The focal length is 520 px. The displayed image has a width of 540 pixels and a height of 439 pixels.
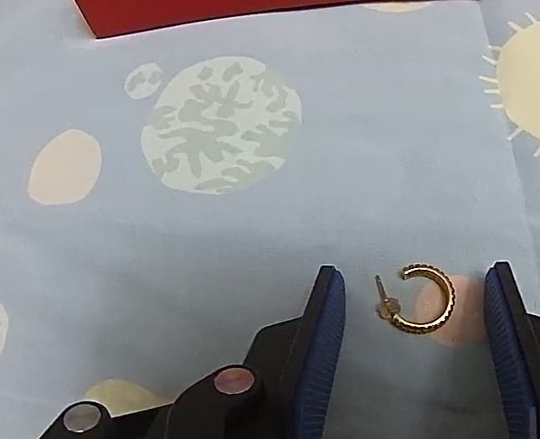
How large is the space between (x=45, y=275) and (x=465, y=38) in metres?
0.154

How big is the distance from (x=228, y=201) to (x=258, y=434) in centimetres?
8.0

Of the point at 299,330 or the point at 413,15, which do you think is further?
the point at 413,15

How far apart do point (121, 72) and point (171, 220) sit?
0.210ft

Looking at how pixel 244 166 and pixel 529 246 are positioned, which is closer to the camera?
pixel 529 246

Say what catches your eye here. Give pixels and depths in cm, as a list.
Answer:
- counter [332,128]: 15.0 cm

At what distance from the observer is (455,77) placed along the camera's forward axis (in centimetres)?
15.0

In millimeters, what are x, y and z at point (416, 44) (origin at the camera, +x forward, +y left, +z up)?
(158, -47, 57)

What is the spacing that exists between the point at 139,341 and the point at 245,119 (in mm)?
72

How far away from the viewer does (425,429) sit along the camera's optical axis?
11.1 cm

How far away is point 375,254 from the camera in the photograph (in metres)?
0.132

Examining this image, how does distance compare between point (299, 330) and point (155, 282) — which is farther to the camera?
point (155, 282)

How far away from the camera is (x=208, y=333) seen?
132mm

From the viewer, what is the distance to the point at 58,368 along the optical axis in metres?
0.135

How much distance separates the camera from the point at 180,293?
0.138 metres

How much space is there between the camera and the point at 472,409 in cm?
11.0

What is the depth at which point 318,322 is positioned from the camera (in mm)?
102

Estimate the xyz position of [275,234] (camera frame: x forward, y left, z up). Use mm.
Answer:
(139, -1, -4)
